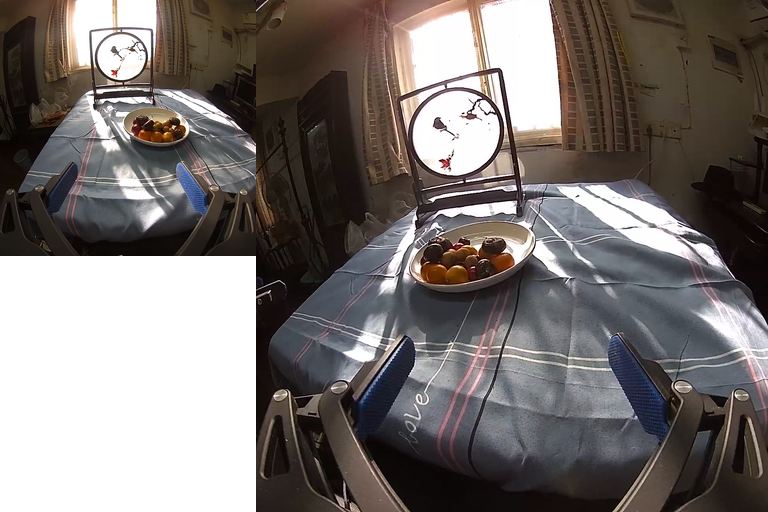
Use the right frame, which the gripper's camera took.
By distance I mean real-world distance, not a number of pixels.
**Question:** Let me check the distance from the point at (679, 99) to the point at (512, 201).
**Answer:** About 123.1 cm

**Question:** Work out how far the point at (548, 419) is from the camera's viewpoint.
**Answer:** About 18.7 cm

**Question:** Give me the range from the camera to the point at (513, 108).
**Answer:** About 126.5 cm

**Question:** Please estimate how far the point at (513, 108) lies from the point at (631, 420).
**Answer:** About 151.3 cm

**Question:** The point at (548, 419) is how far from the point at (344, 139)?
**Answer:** About 205.4 cm

